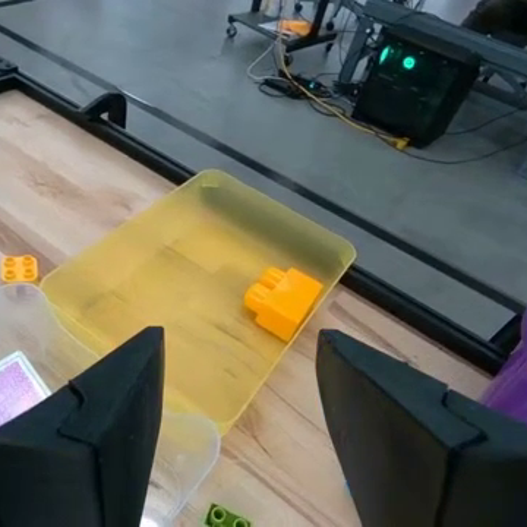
1. Let's figure out how wide the orange brick at (280, 297) is. Give it in centimeters. Return JSON.
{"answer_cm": 5.8}
2. Can you estimate how far the orange brick at (280, 297) is from the yellow tray at (166, 273)? Give it in centimeters. Return JSON.
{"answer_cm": 12.1}
3. What distance separates the orange brick at (280, 297) from the camera? Give it in centimeters. Return JSON.
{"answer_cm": 45.6}
